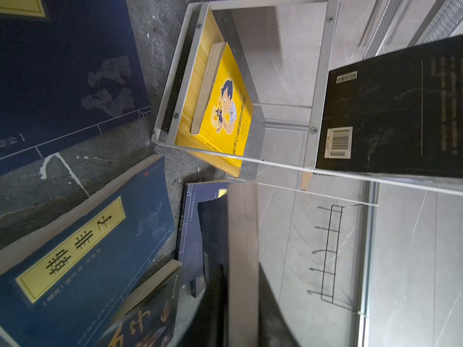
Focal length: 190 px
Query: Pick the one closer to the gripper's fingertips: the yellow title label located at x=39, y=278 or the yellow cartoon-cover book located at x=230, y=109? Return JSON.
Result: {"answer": "yellow title label"}
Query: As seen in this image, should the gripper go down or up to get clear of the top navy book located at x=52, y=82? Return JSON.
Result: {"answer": "down"}
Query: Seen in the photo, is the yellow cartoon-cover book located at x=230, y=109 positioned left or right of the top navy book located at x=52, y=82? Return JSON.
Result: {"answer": "right"}
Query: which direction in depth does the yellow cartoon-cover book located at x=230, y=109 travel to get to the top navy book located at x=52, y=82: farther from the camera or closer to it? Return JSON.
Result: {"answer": "closer"}
